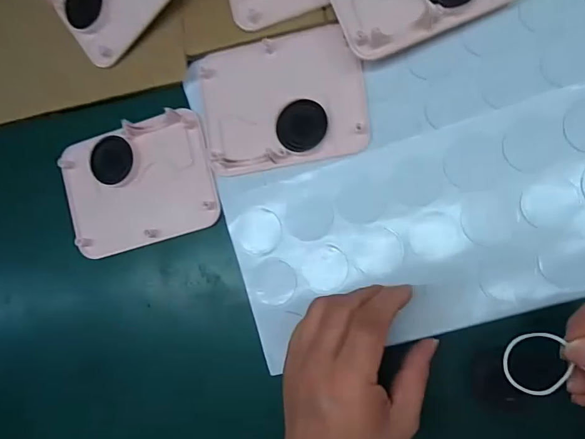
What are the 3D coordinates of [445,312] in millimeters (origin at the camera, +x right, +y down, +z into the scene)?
(107, 66, 272)

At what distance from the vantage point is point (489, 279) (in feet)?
0.902

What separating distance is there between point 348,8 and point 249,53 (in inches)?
3.20

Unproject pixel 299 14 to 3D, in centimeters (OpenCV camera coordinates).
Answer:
(0.6, -15.2, 32.8)

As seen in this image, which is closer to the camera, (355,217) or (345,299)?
(345,299)

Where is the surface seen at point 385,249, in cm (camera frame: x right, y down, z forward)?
(6.8, 2.3, 29.3)

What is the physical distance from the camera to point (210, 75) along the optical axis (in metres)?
0.339

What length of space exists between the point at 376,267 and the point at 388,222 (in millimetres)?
35

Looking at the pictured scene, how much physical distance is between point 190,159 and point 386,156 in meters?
0.155

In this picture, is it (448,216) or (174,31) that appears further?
(174,31)

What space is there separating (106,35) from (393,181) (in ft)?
0.835

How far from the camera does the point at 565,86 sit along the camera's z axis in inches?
10.97

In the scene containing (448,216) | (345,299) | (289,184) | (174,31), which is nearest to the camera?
(345,299)

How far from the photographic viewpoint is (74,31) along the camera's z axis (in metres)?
0.367

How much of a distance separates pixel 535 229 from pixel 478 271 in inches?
1.89

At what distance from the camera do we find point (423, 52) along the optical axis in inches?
11.97

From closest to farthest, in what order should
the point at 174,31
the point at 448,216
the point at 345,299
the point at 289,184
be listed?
the point at 345,299 → the point at 448,216 → the point at 289,184 → the point at 174,31

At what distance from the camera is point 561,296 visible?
261mm

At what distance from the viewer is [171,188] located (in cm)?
33.8

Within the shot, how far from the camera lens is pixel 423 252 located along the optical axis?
0.285 metres

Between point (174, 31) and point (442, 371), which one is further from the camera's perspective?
point (174, 31)

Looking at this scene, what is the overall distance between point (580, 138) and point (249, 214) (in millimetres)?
240

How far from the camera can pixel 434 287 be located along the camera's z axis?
0.279 m
